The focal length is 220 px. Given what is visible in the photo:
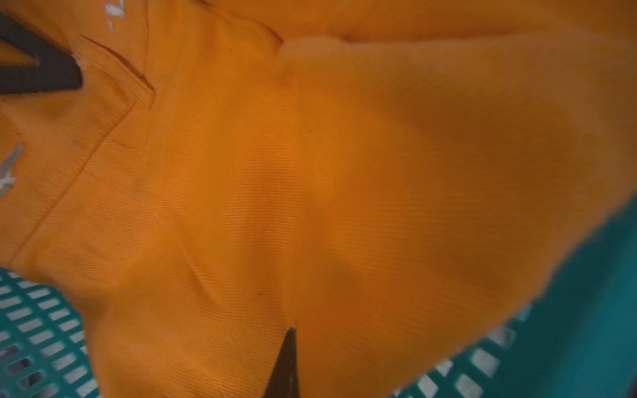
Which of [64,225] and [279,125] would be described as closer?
[279,125]

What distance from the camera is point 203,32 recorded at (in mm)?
119

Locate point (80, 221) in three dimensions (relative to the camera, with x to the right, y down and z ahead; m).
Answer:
(-0.140, 0.010, 0.134)

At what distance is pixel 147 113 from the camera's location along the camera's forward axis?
0.13 m

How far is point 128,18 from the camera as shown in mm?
128

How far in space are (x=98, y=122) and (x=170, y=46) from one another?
0.06m

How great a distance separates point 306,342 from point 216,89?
0.12m

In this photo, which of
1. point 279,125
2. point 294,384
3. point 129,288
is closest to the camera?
point 294,384

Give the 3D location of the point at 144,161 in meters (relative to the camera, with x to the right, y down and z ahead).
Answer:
(-0.098, -0.023, 0.130)

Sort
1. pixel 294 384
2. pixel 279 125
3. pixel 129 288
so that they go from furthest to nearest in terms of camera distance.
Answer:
pixel 129 288 > pixel 279 125 > pixel 294 384

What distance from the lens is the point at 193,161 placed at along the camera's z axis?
12.2 cm

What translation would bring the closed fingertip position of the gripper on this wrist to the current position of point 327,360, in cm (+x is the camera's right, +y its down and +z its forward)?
(0.5, -0.2, -2.1)

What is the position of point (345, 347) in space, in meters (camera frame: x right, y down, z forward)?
(0.012, 0.046, 0.077)

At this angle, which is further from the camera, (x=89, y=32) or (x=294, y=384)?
(x=89, y=32)

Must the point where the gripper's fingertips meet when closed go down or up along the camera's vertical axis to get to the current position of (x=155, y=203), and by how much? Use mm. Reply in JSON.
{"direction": "up", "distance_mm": 51}

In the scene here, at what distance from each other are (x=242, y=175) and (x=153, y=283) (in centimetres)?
7.7

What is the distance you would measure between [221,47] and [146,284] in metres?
0.13

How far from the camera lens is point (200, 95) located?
122mm

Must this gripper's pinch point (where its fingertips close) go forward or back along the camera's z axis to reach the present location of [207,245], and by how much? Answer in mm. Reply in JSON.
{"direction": "forward", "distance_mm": 25}

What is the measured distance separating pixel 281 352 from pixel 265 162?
7.5 centimetres

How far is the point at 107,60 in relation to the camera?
13.3 centimetres

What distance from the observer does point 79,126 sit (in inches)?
5.35

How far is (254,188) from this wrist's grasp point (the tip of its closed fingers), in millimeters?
66

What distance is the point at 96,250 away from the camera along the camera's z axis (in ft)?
0.43

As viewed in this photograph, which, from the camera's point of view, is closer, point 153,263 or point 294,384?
point 294,384

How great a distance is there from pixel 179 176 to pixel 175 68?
57mm

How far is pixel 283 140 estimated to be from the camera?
10.7cm
